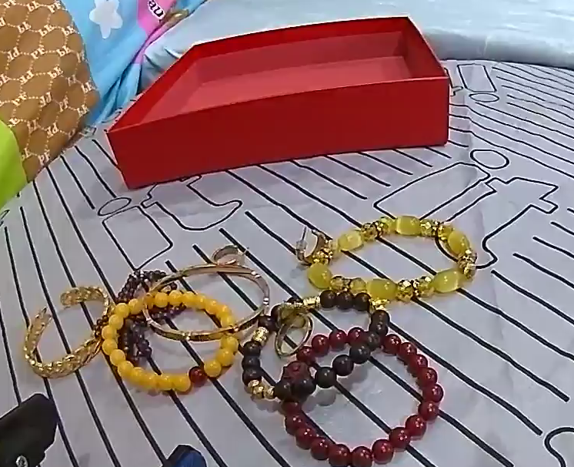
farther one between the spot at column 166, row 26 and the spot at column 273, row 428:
The spot at column 166, row 26.
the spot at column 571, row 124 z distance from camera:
32.4cm.
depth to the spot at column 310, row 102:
30.4cm.
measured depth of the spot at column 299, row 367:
18.4cm.
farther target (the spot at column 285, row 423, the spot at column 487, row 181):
The spot at column 487, row 181.
